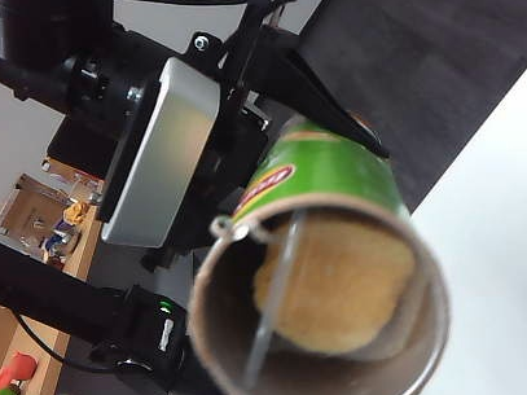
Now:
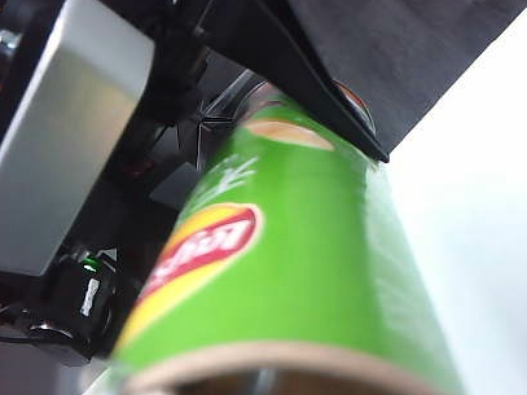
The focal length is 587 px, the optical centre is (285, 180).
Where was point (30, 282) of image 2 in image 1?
[119, 316]
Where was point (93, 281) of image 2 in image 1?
[169, 321]
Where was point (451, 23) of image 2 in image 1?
[499, 80]
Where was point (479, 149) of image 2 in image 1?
[499, 182]
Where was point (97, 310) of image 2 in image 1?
[172, 346]
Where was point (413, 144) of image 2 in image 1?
[444, 184]
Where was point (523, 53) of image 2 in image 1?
out of view
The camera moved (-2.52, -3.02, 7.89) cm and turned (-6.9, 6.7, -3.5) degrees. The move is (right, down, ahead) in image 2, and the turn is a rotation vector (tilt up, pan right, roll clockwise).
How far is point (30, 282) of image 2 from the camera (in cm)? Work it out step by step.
In image 1: (119, 316)
Lens distortion: small
Corrected for the turn = (119, 316) rotated by (6.9, -6.7, 3.5) degrees = (40, 235)
Parallax in y = 235 - 282 = -47 px
Pixels from centre = 235 - 180 = 55 px
Depth = (focal length × move down - pixels from centre × move ahead) / parallax = (587 × (-3.02) - 55 × 7.89) / (-47) = (-1772.74 - 433.95) / (-47) = -2206.69 / (-47) = 47.0 cm
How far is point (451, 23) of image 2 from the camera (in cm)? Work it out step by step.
In image 1: (499, 80)
Lens distortion: small
Corrected for the turn = (499, 80) rotated by (6.9, -6.7, 3.5) degrees = (436, 22)
Parallax in x = 436 - 451 = -15 px
Pixels from centre = 436 - 285 = 151 px
Depth = (focal length × move right - pixels from centre × move ahead) / parallax = (587 × (-2.52) - 151 × 7.89) / (-15) = (-1479.24 - 1191.39) / (-15) = -2670.63 / (-15) = 178.0 cm
